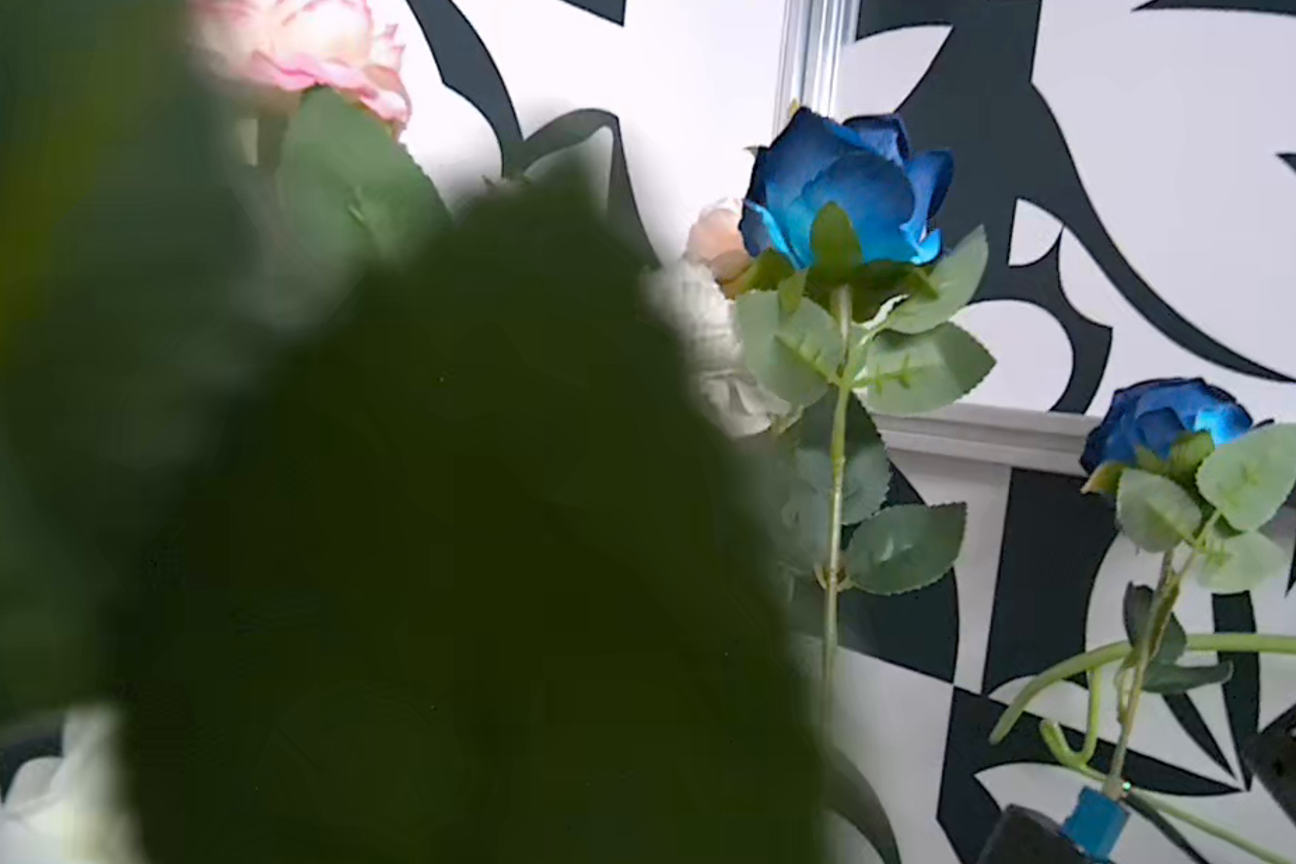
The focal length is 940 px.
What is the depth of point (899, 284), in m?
0.288
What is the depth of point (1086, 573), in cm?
53.7
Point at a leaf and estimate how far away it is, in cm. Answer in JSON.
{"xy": [1253, 472], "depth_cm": 37.7}
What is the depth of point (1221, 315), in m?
0.486
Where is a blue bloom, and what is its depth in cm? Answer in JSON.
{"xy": [851, 163], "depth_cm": 28.4}
